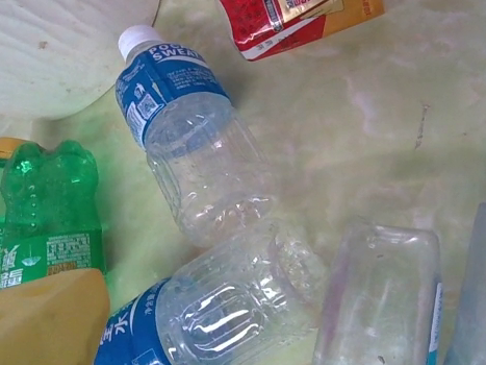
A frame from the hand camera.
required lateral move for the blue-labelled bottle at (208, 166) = left
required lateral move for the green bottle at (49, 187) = left
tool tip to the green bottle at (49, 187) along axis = 6 in
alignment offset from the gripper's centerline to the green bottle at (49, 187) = left 7 in; down 3 in
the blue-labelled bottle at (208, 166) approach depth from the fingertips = 5 in
